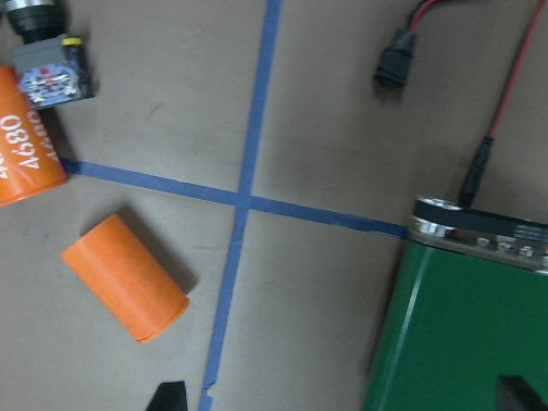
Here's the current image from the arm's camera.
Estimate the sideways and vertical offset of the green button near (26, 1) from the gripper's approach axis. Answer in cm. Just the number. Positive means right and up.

(-18.0, 16.9)

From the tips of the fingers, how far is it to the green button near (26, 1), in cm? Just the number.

29.8

